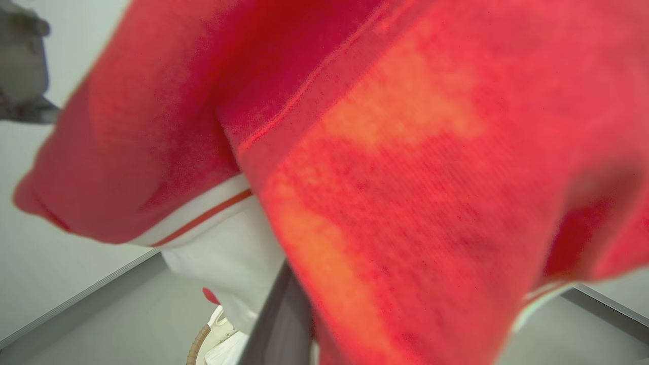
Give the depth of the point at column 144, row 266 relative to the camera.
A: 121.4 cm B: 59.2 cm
B
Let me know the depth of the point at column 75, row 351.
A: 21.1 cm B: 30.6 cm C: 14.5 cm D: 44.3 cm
D
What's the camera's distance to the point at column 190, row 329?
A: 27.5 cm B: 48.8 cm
B
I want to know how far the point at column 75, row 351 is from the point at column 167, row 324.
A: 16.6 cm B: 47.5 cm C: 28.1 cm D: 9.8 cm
A
